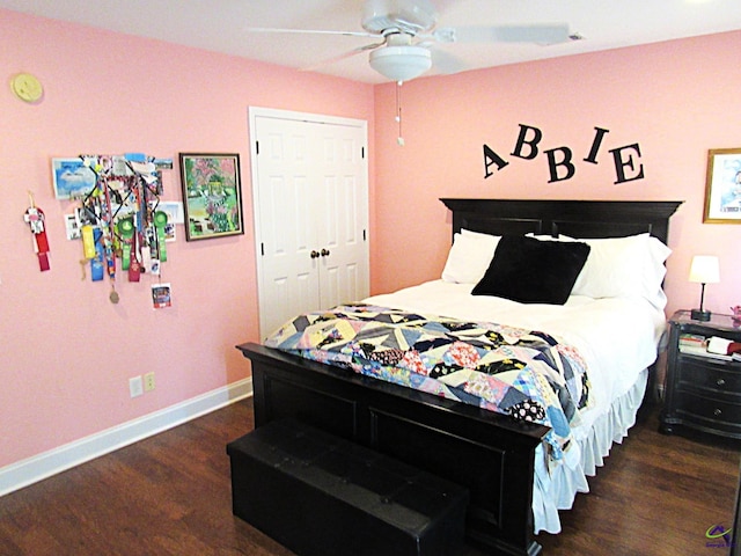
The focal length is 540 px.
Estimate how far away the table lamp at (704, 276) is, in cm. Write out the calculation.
Opposite edges: (704, 255), (704, 321)
Real size ≈ 39.1 cm
Apparent size = 321 − 255 = 66 px
Distance from the camera = focal length × real size ÷ apparent size = 540 × 39.1 ÷ 66 = 319.9 cm
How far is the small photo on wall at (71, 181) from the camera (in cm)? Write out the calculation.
Opposite edges: (52, 178), (96, 178)
Real size ≈ 23.4 cm
Apparent size = 96 − 52 = 44 px
Distance from the camera = focal length × real size ÷ apparent size = 540 × 23.4 ÷ 44 = 287.2 cm
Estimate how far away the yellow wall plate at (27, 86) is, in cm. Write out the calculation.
Opposite edges: (10, 88), (43, 88)
Real size ≈ 16.5 cm
Apparent size = 43 − 10 = 33 px
Distance from the camera = focal length × real size ÷ apparent size = 540 × 16.5 ÷ 33 = 270.0 cm
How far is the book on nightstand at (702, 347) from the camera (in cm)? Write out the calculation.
Opposite edges: (678, 347), (734, 356)
Real size ≈ 32.5 cm
Apparent size = √((734 − 678)² + (356 − 347)²) = 57 px
Distance from the camera = focal length × real size ÷ apparent size = 540 × 32.5 ÷ 57 = 307.9 cm
